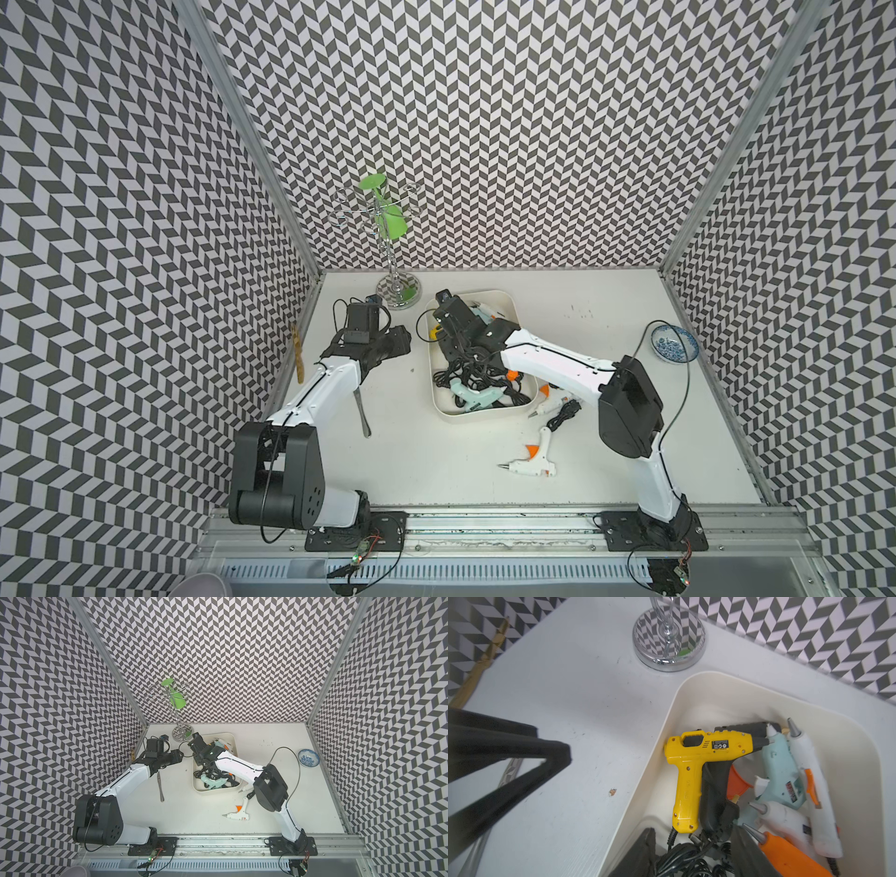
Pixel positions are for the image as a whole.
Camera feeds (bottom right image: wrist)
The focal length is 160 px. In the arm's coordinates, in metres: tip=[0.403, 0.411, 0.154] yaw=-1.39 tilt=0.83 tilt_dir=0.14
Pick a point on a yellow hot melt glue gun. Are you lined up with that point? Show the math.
Yellow hot melt glue gun: at (689, 766)
Going straight down, the gripper lands at: (676, 818)
Offset right in the image ≈ 0.016 m
Offset up in the image ≈ 0.054 m
Image right, in the arm's axes = (cos(yaw), sin(yaw)) = (cos(-1.39), sin(-1.39)) = (0.180, -0.984)
Image up, in the arm's axes = (-sin(yaw), cos(yaw)) = (0.984, 0.180)
Move = offset right * image right + offset up * image up = 0.016 * (0.180, -0.984) + 0.054 * (0.984, 0.180) = (0.056, -0.006) m
Goal = tip + move = (0.403, 0.411) + (0.056, -0.006) = (0.459, 0.405) m
Length of the move = sqrt(0.056^2 + (-0.006)^2) = 0.056 m
Lined up (within 0.02 m)? 0.056 >= 0.02, so no
